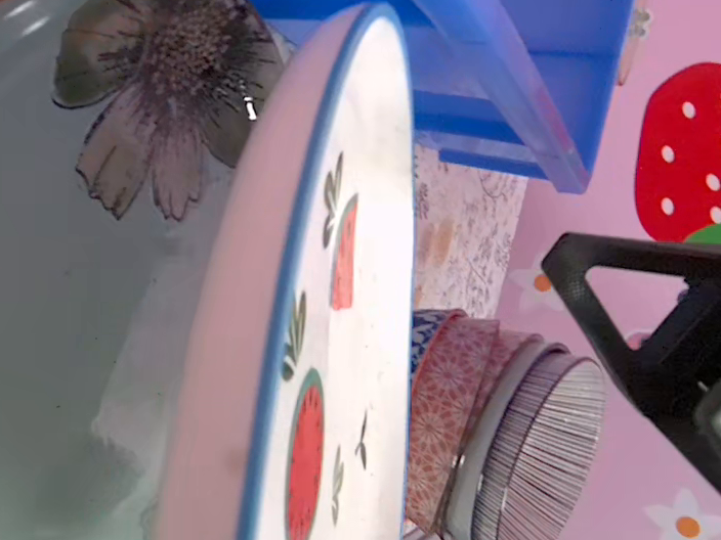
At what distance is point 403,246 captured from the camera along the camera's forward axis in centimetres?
24.3

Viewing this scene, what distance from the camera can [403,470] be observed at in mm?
265

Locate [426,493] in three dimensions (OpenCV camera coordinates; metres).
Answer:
(0.027, 0.104, 0.366)

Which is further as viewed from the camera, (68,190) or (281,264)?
(68,190)

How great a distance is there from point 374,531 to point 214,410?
0.187 metres

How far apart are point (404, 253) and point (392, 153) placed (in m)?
0.045

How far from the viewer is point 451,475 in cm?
35.9

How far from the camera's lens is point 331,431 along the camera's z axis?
19.6cm

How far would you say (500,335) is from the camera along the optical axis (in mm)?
389

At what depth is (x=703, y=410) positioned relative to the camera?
0.195 metres

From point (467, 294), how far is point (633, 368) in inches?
15.00

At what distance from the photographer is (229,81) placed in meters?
0.235

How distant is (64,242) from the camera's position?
0.603 ft

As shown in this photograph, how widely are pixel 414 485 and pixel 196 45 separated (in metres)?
0.240

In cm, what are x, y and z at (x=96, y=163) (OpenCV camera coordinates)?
(-7.8, -2.9, 19.0)

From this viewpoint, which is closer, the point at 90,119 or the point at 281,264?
the point at 281,264

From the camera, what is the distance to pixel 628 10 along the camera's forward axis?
1.428 feet

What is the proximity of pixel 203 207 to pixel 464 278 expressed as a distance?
43.3cm

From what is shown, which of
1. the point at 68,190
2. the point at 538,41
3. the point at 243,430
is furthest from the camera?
the point at 538,41

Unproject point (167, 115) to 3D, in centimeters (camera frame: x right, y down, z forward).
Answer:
(-6.4, -4.7, 21.5)

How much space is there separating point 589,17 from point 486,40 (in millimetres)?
250

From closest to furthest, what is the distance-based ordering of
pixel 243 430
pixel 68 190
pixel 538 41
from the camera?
1. pixel 243 430
2. pixel 68 190
3. pixel 538 41

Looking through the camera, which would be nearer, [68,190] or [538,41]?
[68,190]
